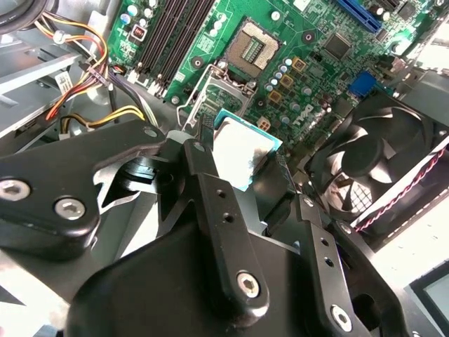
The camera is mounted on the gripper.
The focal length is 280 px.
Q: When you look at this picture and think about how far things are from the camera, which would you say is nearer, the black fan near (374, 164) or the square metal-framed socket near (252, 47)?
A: the black fan
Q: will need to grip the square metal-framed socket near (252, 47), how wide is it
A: 3.8 cm
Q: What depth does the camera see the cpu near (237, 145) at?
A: 14.6 cm
